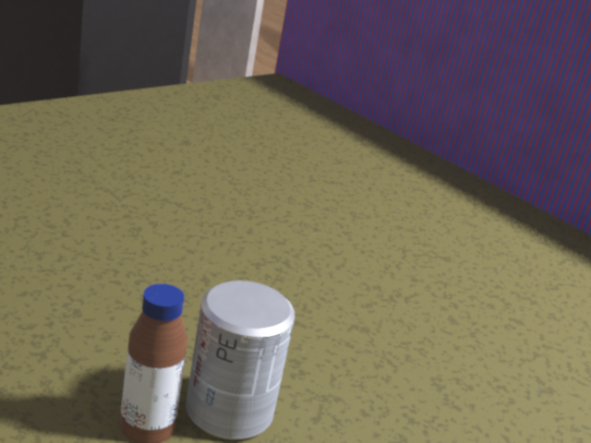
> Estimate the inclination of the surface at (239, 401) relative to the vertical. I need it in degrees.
0°
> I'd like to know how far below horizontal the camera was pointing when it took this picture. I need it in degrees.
27°
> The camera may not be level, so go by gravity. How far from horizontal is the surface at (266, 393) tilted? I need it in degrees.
90°
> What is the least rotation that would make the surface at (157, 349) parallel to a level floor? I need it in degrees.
70°
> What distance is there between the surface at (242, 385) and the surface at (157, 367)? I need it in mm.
69 millimetres
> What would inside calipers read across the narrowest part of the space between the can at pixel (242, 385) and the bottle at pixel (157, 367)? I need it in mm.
12 millimetres
